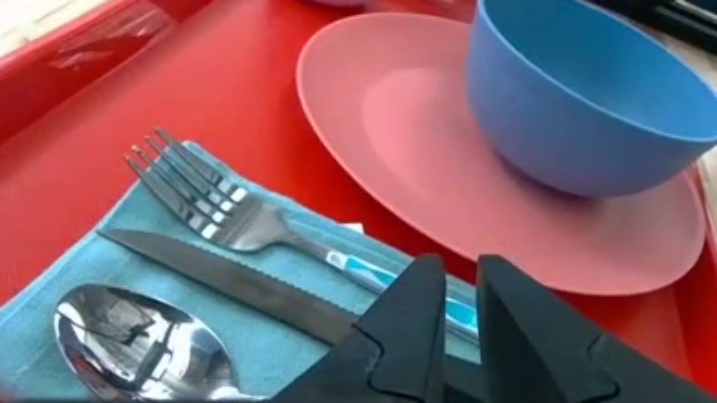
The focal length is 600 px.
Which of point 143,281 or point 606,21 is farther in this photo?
point 606,21

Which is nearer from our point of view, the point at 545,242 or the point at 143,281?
the point at 143,281

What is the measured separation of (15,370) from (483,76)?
224 millimetres

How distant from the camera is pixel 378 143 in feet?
1.03

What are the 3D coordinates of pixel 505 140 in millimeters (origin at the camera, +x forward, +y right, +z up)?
(289, 73, 31)

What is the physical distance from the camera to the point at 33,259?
0.718 ft

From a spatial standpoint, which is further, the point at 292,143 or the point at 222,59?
the point at 222,59

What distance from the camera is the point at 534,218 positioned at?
30.1cm

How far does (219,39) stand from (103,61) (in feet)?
0.24

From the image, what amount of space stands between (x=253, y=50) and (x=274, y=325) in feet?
0.67

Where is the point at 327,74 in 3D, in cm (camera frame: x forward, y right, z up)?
(32.8, -1.6, 7.0)

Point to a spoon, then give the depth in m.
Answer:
[145, 343], 0.189 m

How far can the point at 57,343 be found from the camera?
185 millimetres

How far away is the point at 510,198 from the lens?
0.31 m

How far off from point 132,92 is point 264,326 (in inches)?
6.21

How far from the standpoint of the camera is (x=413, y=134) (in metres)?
0.33

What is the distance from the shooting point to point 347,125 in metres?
0.31

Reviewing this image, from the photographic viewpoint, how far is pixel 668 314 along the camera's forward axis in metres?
0.29
